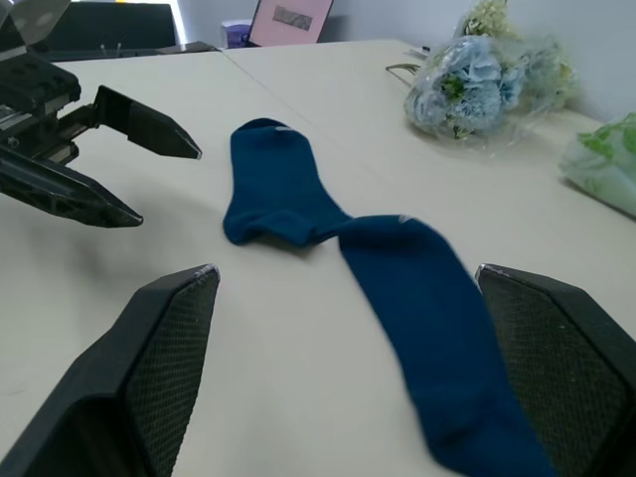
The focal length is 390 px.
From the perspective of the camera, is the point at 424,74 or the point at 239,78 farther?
the point at 239,78

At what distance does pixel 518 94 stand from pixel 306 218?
1.009ft

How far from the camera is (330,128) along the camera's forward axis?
0.446 metres

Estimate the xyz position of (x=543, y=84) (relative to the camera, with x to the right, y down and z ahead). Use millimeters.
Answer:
(282, -191, 476)

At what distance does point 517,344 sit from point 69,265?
257mm

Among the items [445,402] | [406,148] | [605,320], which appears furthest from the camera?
[406,148]

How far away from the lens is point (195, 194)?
0.319m

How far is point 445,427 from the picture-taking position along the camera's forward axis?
18.9 cm

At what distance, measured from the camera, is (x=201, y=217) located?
296mm

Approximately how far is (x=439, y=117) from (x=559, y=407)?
41.4cm

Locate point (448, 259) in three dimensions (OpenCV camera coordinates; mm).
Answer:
(95, 16, 280)

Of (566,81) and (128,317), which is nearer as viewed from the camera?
(128,317)

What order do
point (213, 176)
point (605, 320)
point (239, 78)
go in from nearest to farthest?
1. point (605, 320)
2. point (213, 176)
3. point (239, 78)

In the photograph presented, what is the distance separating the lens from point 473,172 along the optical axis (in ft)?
1.321

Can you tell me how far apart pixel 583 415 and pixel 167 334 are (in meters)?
0.072

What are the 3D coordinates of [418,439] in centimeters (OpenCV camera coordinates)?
(4.9, 9.7, 18.6)

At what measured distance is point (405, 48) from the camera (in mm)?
752

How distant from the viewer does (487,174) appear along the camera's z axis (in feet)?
1.324

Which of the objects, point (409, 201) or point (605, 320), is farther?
point (409, 201)

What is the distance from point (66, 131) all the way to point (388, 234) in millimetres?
219

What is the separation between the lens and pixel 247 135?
0.401 m

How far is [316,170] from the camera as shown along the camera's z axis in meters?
0.366
